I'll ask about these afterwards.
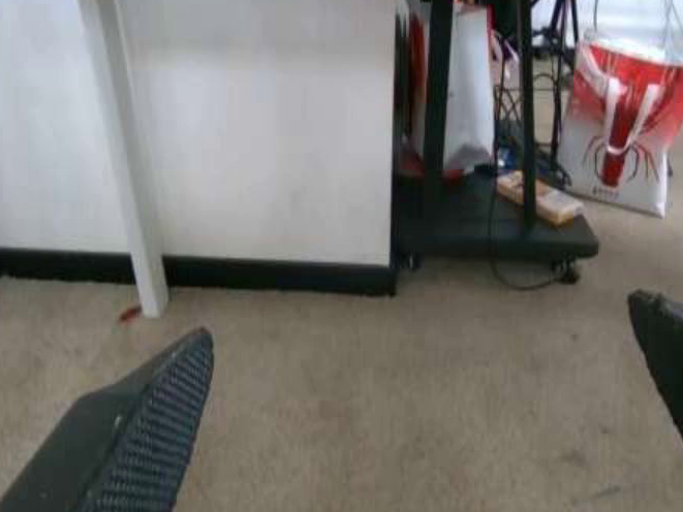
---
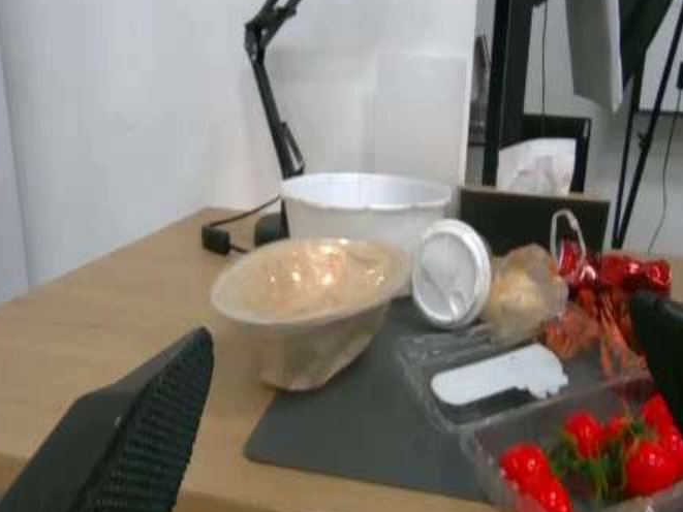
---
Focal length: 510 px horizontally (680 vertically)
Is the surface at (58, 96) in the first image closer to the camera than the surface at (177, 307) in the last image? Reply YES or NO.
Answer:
NO
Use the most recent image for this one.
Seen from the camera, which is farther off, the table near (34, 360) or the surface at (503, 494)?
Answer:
table near (34, 360)
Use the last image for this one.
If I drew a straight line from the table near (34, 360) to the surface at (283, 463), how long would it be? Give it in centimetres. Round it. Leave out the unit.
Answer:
25
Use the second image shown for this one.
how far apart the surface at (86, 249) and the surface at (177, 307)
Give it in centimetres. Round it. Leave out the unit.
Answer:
61
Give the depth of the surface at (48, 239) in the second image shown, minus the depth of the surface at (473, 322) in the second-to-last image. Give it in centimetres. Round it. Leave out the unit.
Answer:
18
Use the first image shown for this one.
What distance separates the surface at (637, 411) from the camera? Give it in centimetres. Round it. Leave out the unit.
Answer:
71
